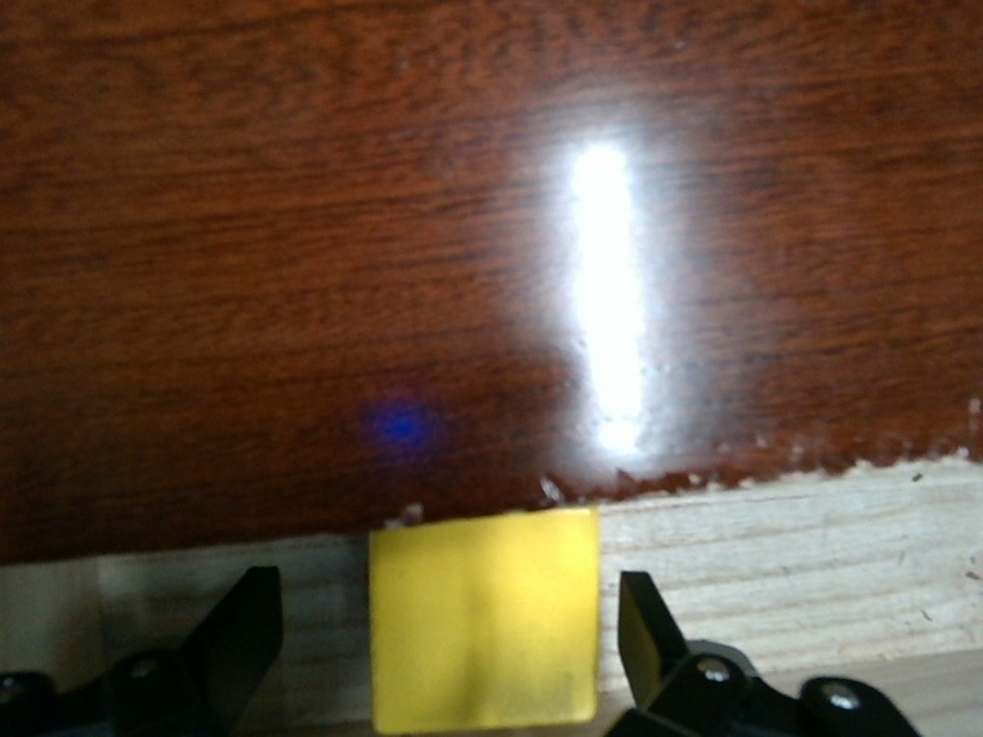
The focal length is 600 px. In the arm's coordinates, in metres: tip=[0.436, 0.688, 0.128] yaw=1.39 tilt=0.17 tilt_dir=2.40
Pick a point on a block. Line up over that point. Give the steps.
Block: at (483, 621)
Going straight down, the gripper lands at: (456, 587)
Gap right in the image ≈ 0.004 m
Gap up in the image ≈ 0.005 m, ignoring height (the point only appears below the landing spot because of the viewpoint)
Image right, in the arm's axes = (cos(yaw), sin(yaw)) = (cos(1.39), sin(1.39)) = (0.180, 0.984)
Image up, in the arm's axes = (-sin(yaw), cos(yaw)) = (-0.984, 0.180)
Move = gap right × image right + gap up × image up = 0.004 × (0.180, 0.984) + 0.005 × (-0.984, 0.180) = (-0.004, 0.005) m
Goal = tip + move = (0.436, 0.688) + (-0.004, 0.005) = (0.432, 0.693) m
Length of the move = √((-0.004)² + 0.005²) = 0.006 m
Already lined up (within 0.02 m)? 0.006 < 0.02, so yes
